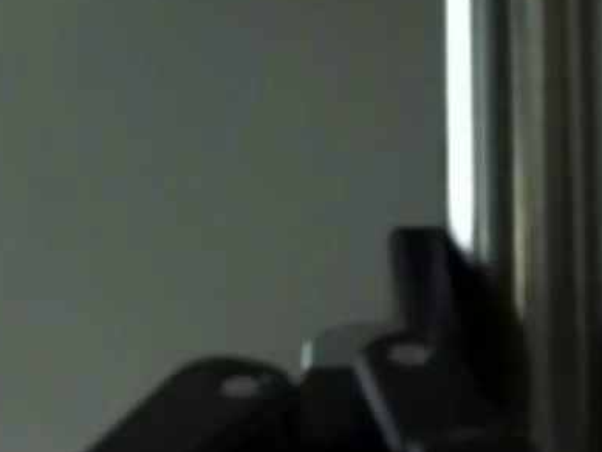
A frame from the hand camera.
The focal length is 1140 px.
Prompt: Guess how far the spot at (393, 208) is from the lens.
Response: 935 millimetres

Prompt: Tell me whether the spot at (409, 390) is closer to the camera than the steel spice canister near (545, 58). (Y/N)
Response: Y

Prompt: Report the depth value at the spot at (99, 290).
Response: 808 millimetres

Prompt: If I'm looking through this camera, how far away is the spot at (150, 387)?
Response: 810 millimetres

